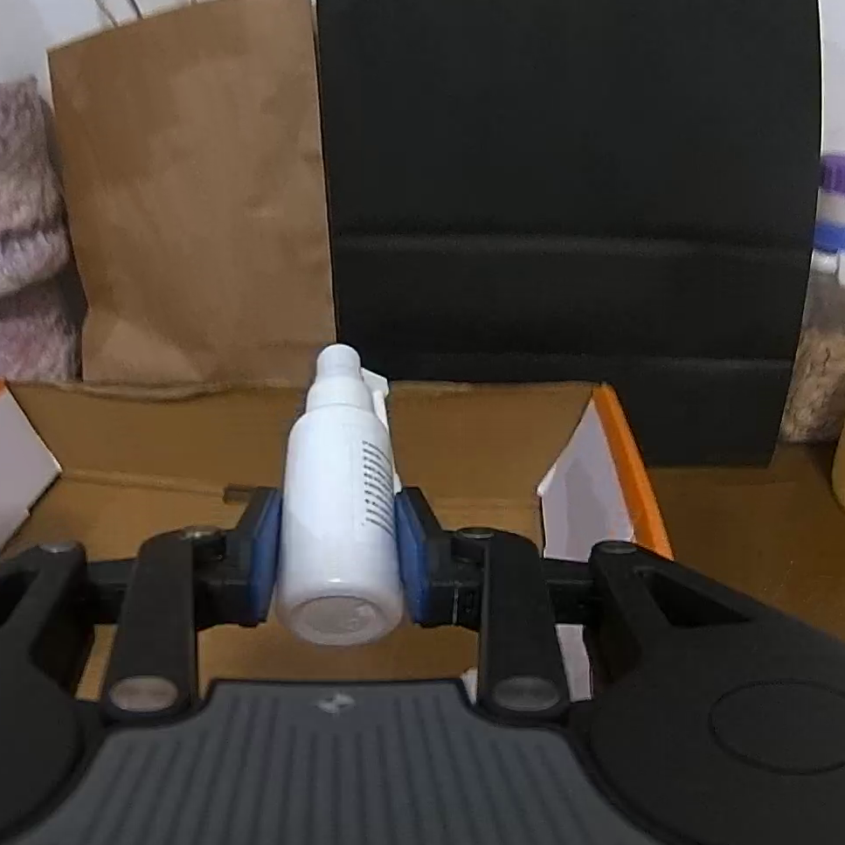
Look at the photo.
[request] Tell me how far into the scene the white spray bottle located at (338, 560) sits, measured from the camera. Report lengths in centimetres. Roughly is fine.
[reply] Depth: 11 centimetres.
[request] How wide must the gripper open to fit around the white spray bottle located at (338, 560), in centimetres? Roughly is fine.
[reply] Approximately 2 centimetres.
